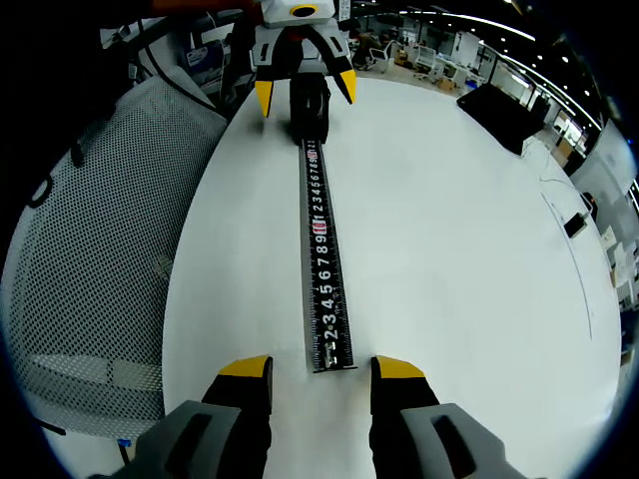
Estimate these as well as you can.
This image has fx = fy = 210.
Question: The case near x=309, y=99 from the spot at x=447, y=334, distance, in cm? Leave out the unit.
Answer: 27.5

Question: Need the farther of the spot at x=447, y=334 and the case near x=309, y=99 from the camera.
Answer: case near x=309, y=99

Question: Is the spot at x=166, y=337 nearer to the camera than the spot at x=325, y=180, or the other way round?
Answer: spot at x=166, y=337

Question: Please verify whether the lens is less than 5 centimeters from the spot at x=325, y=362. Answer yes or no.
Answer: no

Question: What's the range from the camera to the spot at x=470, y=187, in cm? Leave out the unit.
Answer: 20.9

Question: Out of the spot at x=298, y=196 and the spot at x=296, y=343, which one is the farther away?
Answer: spot at x=298, y=196

